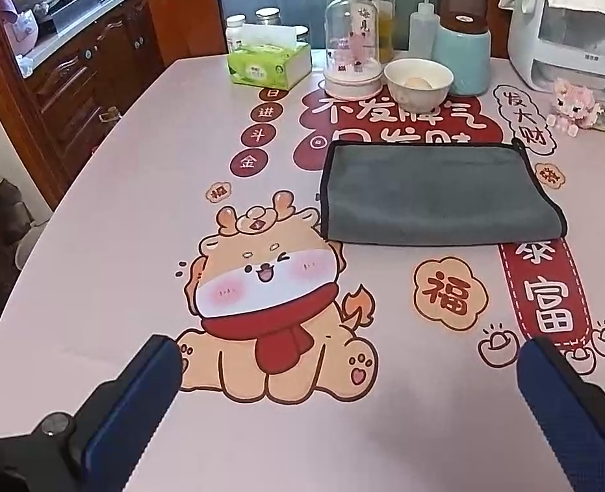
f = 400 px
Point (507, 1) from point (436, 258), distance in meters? 0.612 meters
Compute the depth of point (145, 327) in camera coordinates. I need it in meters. 0.410 meters
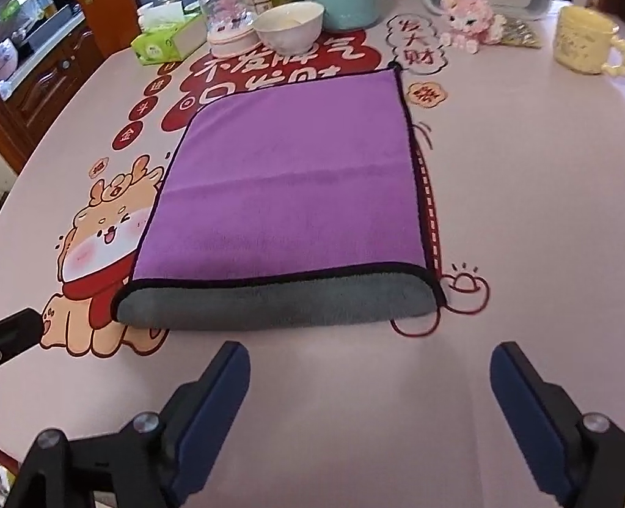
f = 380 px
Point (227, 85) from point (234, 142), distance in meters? 0.157 meters
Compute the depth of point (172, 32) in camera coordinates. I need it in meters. 0.570 meters
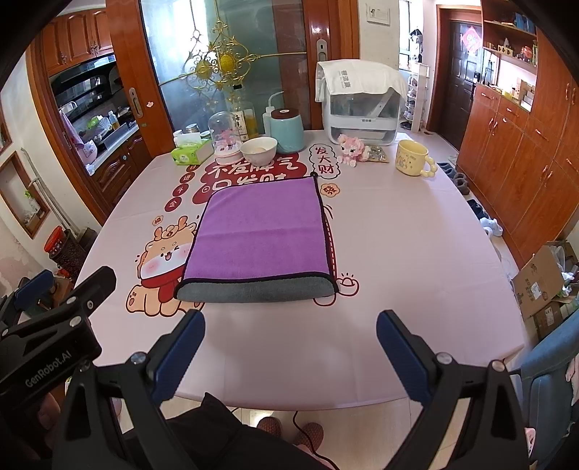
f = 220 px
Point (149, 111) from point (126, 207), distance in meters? 0.464 meters
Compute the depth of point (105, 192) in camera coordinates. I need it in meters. 1.160 meters
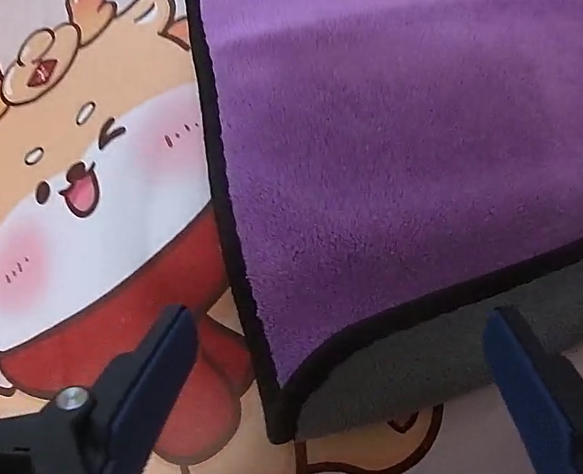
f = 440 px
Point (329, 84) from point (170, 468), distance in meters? 0.166 meters
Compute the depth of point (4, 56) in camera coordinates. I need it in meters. 0.191 meters
